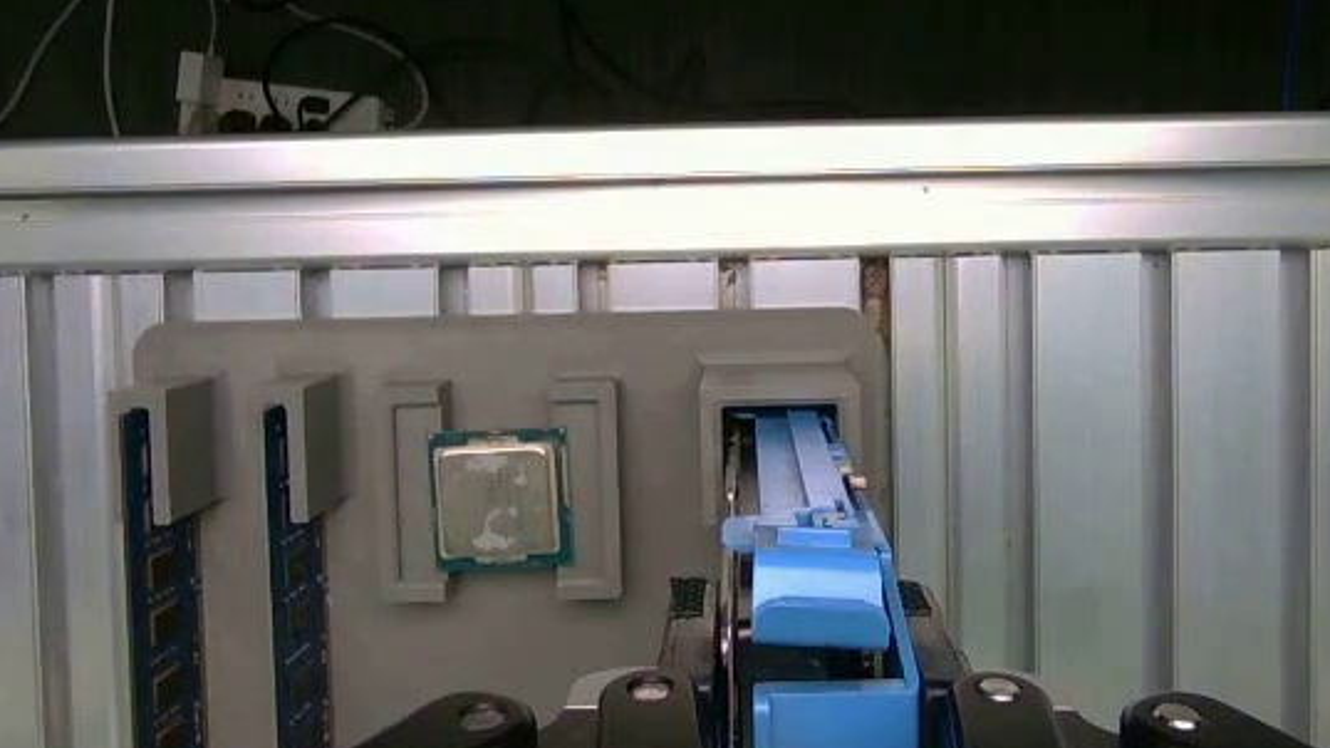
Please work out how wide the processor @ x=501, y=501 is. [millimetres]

36 mm

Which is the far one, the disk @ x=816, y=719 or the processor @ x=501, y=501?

The processor

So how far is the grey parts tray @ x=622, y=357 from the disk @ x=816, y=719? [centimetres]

16.4 cm

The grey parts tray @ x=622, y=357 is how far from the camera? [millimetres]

270 mm

